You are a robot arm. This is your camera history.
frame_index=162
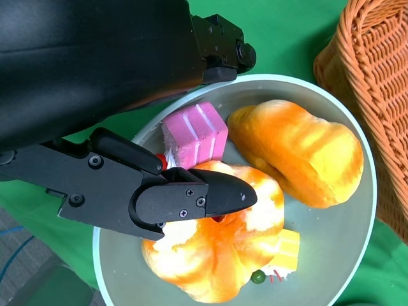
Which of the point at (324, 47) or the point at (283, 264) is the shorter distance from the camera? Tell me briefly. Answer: That's the point at (283, 264).
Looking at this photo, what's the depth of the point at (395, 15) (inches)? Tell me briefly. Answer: Somewhere near 11 in.
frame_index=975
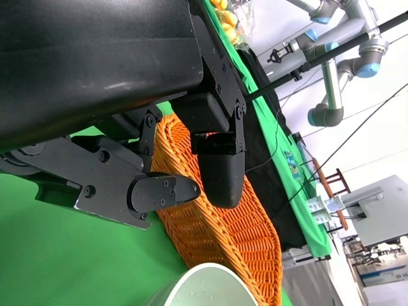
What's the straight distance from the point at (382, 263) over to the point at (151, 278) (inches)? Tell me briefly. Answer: 254 in or so.
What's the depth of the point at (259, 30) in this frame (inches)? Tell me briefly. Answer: Roughly 67 in from the viewpoint.
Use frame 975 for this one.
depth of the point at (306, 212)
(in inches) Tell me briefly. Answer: Maybe 37 in.
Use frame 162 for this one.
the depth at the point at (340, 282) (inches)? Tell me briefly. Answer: It's about 8 in away.
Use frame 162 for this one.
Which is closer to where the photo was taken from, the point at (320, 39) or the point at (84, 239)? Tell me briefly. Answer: The point at (84, 239) is nearer the lens.
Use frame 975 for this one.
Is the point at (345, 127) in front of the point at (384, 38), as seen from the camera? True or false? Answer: False
